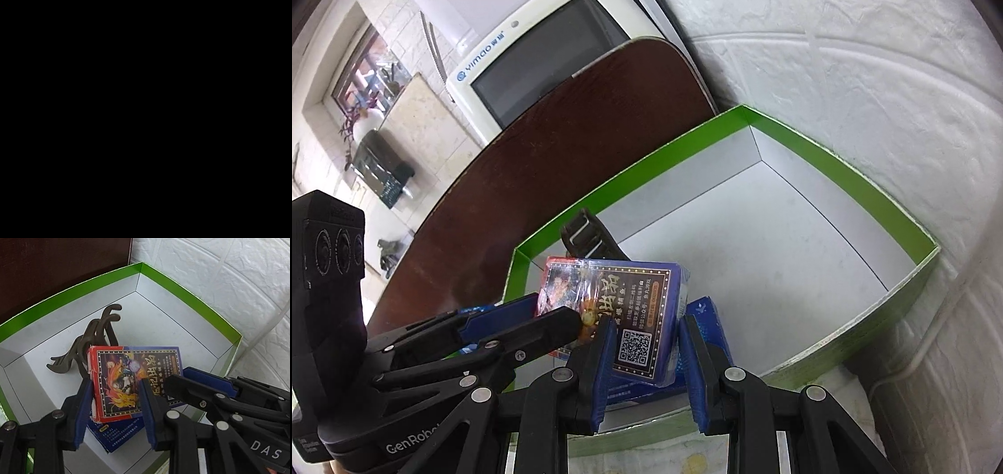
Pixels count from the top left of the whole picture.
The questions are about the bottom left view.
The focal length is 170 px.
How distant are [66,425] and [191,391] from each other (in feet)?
0.28

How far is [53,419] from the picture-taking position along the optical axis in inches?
2.69

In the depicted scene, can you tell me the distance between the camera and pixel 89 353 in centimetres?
11.5

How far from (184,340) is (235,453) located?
223 millimetres

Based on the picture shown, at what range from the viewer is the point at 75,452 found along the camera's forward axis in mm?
148

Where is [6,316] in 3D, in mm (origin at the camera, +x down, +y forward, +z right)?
(-41, 134, -153)

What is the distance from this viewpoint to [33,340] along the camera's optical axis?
18.1 cm

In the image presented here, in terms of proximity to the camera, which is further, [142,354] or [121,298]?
[121,298]

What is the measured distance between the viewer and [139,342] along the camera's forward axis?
0.803 feet

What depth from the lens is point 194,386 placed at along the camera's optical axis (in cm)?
11.7

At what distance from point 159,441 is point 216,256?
0.21 meters

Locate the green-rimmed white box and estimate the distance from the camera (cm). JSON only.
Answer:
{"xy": [185, 294], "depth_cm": 23.9}

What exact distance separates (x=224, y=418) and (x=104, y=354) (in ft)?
0.30

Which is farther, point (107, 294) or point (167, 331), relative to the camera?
point (167, 331)

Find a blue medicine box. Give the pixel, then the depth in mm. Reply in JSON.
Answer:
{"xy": [115, 435], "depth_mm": 154}

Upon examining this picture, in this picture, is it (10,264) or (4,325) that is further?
(4,325)

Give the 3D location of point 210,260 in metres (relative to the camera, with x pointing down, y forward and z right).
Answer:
(-0.123, 0.184, 0.093)

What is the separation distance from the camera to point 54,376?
7.18 inches

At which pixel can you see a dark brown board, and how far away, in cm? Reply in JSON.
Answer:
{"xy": [10, 272], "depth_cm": 10.6}

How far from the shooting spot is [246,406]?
0.292 ft
